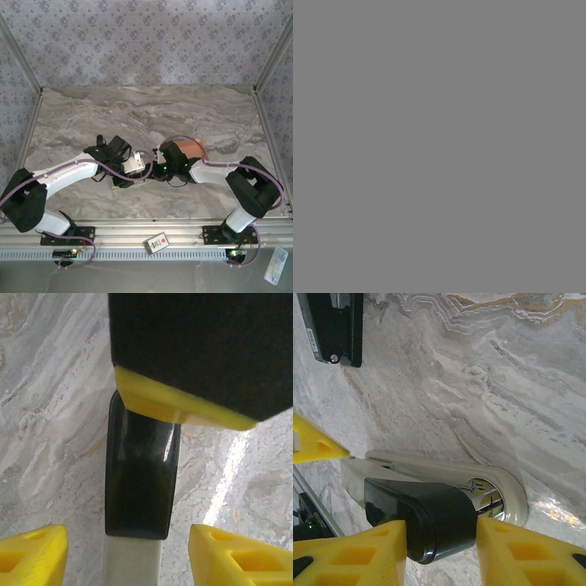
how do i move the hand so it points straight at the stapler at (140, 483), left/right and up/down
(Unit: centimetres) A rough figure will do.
Just 1 cm to the right and 1 cm up.

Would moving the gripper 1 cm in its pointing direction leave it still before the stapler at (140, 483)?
Yes

